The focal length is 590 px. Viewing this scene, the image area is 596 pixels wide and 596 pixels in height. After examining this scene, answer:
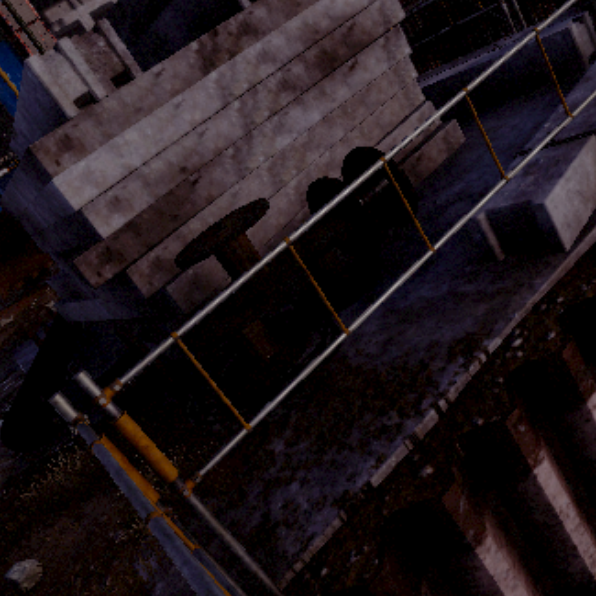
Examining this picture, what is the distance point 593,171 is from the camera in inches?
155

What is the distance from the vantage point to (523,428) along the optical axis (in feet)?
9.32

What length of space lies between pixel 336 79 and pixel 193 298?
2589 millimetres

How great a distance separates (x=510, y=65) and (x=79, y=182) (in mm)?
5208

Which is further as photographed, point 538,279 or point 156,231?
point 156,231

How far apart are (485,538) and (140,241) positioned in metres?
3.69

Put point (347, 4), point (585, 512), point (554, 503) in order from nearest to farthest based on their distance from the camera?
1. point (554, 503)
2. point (585, 512)
3. point (347, 4)

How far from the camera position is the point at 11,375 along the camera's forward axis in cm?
1081

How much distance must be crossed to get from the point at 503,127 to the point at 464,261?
2.85 m

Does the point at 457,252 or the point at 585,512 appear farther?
the point at 457,252

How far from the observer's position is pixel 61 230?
6.07 metres

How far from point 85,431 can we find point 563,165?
132 inches

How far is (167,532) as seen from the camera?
3.73 ft

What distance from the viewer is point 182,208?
5286 mm

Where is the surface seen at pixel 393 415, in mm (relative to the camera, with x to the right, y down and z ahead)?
(533, 665, 3273)

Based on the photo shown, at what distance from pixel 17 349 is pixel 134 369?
39.5 ft

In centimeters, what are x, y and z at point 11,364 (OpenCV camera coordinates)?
(-577, 135, 1172)

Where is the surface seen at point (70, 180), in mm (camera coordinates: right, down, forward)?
(-1841, -938, 4769)

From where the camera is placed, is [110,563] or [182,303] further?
[182,303]

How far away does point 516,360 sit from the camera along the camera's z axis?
316 centimetres

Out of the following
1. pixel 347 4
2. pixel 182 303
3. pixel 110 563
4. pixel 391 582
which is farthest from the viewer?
pixel 347 4

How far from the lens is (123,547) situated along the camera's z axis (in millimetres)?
3655

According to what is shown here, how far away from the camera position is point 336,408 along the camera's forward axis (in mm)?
3662
